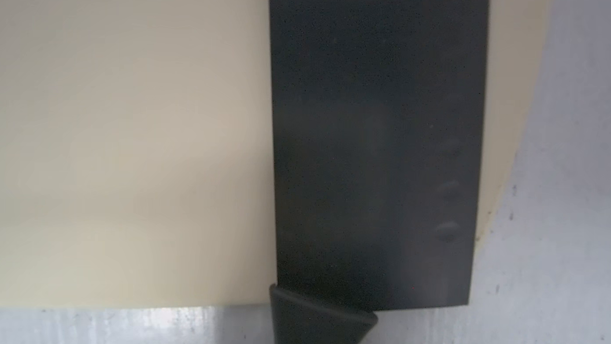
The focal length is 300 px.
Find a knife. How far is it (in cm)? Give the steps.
Location: (377, 114)
Edges: (275, 195), (477, 195)
Size in the image = 477 - 275 = 202 px
Real size ≈ 6.5 cm
Depth = focal length · real size / size in the image = 300 · 6.5 / 202 = 9.7 cm
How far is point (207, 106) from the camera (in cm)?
9.1
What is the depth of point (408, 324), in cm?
10.5
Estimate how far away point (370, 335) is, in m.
0.106
